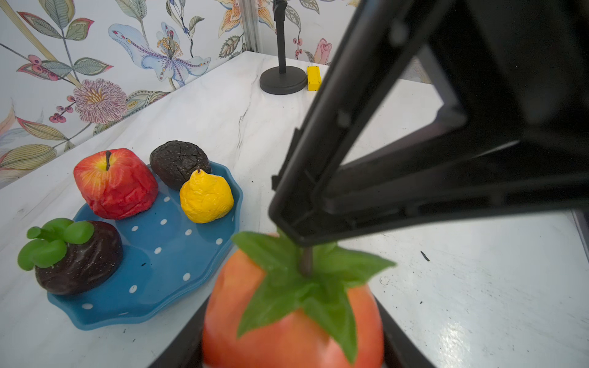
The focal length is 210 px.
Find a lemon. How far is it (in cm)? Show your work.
Position in the image: (205, 193)
Edge pixels: (195, 170), (214, 219)
Span in the image = √((214 − 195)² + (219 − 170)²) = 53 px
Real span ≈ 5.2 cm
Depth = focal length × real span ÷ span in the image = 210 × 5.2 ÷ 53 = 20.6 cm
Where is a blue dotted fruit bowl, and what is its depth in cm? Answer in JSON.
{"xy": [175, 251], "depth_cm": 22.5}
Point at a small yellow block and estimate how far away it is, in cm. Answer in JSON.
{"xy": [313, 75], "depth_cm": 47.3}
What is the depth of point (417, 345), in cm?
17.3
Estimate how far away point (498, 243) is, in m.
0.226
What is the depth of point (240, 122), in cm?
39.6
